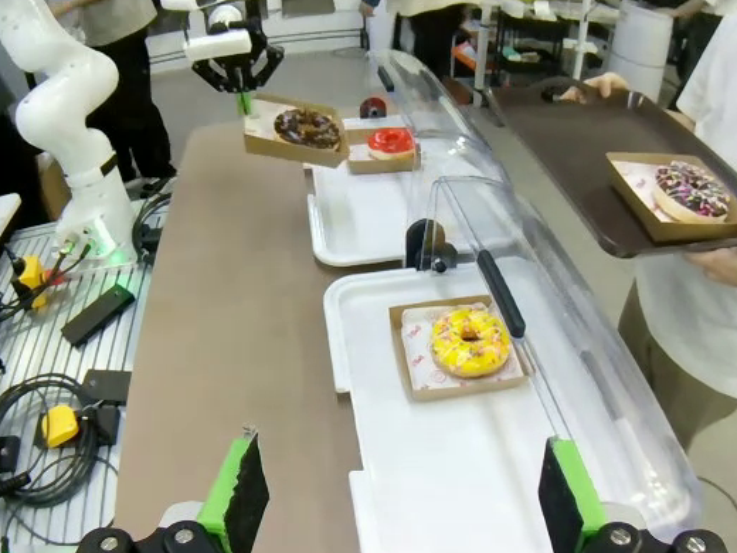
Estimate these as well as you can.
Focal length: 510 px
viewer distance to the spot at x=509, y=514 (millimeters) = 447
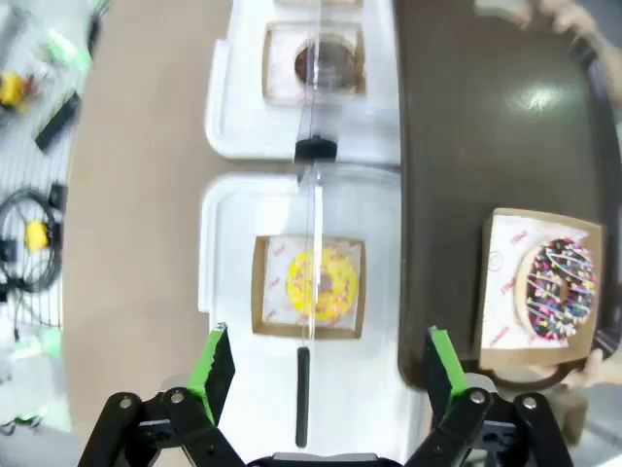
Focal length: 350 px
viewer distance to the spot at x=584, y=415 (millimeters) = 1162
